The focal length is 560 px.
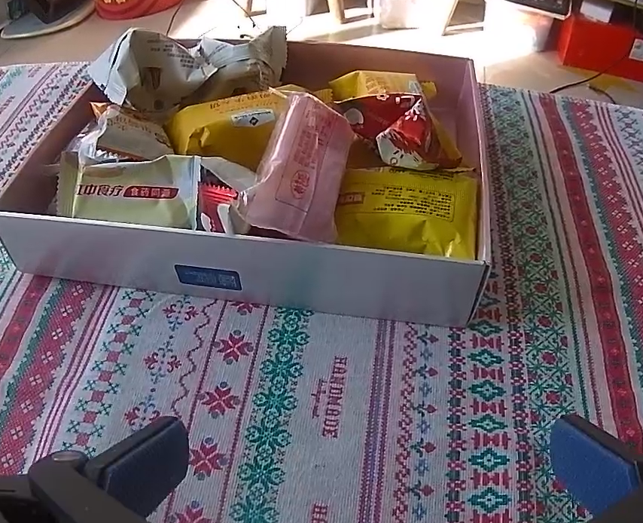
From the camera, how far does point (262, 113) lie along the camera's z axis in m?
0.30

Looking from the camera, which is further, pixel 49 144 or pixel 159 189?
pixel 49 144

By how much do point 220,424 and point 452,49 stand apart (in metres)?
1.08

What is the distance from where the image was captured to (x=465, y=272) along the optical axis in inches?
9.18

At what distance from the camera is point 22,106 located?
0.41 metres

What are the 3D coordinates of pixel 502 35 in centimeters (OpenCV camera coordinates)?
(39.6, -51.2, 114.1)

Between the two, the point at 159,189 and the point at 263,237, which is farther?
the point at 159,189

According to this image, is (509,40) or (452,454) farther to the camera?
(509,40)

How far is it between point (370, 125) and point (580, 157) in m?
0.18

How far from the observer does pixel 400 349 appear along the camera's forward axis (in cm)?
25.4

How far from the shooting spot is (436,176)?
26.6 cm

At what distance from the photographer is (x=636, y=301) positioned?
10.73 inches

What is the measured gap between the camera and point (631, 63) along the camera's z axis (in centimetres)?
104.7

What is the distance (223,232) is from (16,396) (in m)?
0.13

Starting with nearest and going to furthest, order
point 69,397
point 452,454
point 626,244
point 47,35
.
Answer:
point 452,454, point 69,397, point 626,244, point 47,35

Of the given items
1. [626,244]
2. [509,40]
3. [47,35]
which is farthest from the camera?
[47,35]

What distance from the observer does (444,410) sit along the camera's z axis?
23.1 centimetres

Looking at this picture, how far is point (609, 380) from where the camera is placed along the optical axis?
239 millimetres

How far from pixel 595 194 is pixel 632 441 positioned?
0.18 metres

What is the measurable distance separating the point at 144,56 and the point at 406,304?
0.22 m

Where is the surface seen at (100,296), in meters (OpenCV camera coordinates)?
(-0.116, 0.017, 0.279)

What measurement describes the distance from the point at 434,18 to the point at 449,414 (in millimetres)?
1123

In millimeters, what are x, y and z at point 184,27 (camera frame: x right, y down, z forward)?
(-321, -539, 1191)
